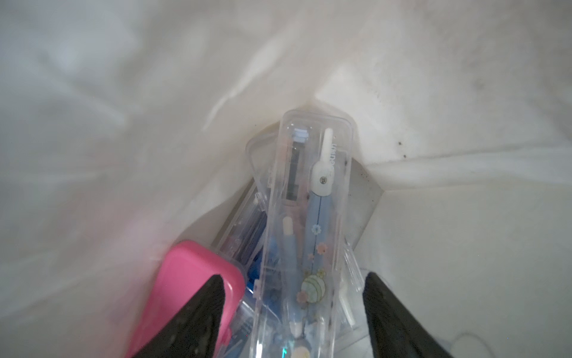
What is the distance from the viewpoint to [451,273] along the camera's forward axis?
10.9cm

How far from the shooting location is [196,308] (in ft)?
0.24

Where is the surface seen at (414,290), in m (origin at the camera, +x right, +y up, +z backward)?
(0.077, -0.067, -0.125)

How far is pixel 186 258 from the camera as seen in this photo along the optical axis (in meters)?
0.11

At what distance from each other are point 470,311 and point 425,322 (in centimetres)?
2.5

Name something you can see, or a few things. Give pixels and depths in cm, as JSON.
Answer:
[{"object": "canvas bag", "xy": [434, 93], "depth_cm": 6.7}, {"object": "pink box", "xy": [191, 272], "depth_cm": 11.0}]

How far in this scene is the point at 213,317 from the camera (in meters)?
0.08

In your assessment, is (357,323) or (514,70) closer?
(514,70)

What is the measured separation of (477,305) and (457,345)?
0.064 ft

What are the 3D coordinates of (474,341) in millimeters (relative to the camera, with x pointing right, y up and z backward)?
(81, -69, -88)

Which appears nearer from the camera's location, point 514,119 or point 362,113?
point 514,119

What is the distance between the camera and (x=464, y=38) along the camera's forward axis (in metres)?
0.05

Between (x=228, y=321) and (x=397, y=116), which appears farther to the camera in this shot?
(x=228, y=321)

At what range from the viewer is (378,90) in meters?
0.08

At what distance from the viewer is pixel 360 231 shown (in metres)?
0.20

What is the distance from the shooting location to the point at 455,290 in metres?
0.10

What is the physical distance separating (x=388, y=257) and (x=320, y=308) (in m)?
0.08

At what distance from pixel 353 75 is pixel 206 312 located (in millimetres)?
106
